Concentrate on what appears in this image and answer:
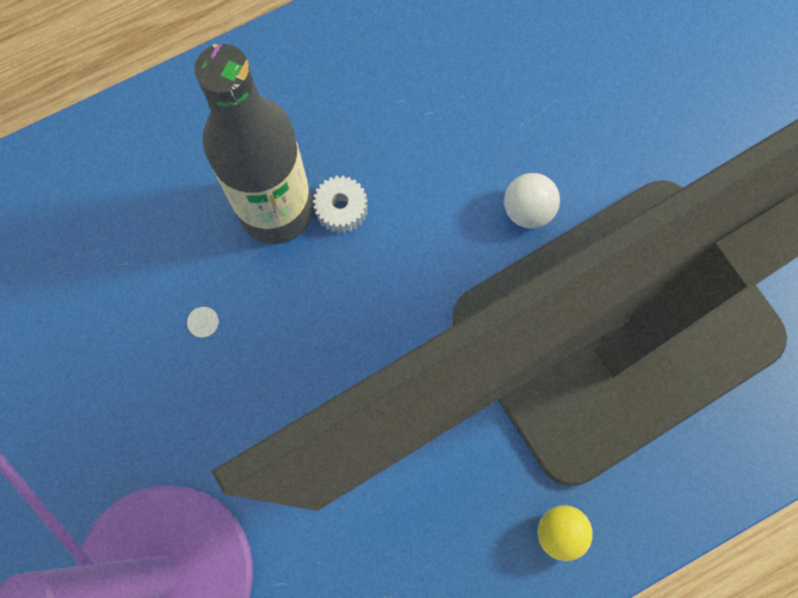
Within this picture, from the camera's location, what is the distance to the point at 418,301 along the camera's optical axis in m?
0.708

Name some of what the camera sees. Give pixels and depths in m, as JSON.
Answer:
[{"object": "monitor", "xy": [557, 318], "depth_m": 0.346}, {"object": "ball", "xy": [565, 533], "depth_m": 0.629}]

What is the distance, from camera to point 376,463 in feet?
1.626

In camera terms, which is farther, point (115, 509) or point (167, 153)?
point (167, 153)

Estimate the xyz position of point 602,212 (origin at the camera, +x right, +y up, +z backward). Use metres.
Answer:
(0.162, 0.068, -0.716)

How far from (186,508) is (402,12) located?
0.442 metres

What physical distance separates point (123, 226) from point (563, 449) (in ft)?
1.265

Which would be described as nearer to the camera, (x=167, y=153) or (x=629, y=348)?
(x=629, y=348)

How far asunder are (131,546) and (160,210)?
10.26 inches

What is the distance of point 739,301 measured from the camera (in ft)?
2.292

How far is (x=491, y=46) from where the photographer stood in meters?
0.762

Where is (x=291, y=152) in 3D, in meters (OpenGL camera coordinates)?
(-0.071, 0.096, -0.594)

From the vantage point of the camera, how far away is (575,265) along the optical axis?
280mm

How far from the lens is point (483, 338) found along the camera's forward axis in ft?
0.908

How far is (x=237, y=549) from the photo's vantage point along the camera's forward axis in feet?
2.128

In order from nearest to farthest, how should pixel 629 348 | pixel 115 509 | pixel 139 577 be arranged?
pixel 139 577
pixel 629 348
pixel 115 509

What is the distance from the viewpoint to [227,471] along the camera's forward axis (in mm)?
264

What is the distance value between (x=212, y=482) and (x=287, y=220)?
0.204 m
